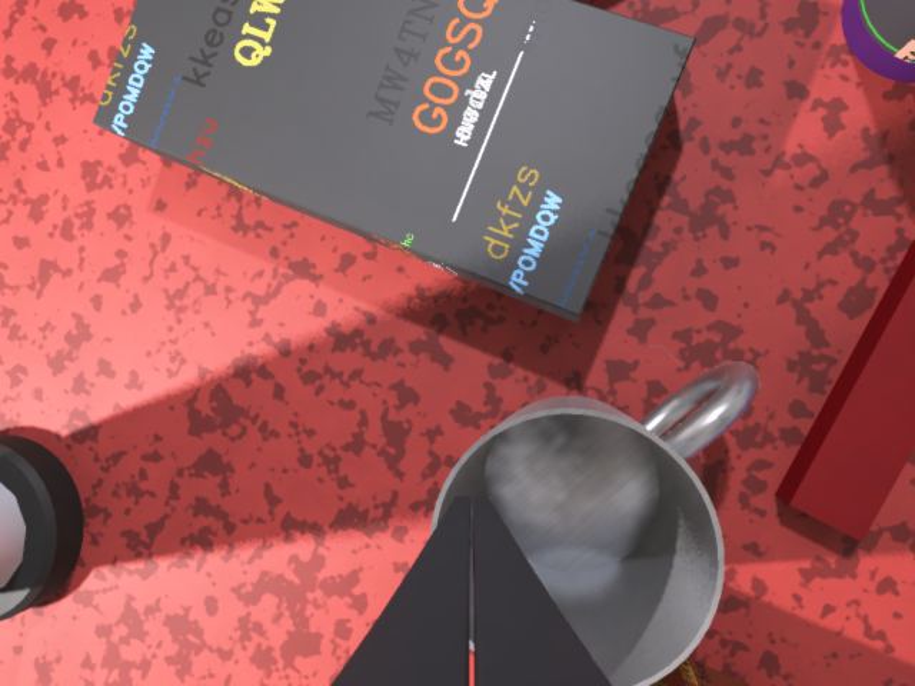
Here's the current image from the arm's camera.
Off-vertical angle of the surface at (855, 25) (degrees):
0
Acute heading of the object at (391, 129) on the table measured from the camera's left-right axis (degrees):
23
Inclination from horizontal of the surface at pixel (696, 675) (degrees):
90
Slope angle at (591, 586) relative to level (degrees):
88
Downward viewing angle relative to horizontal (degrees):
80
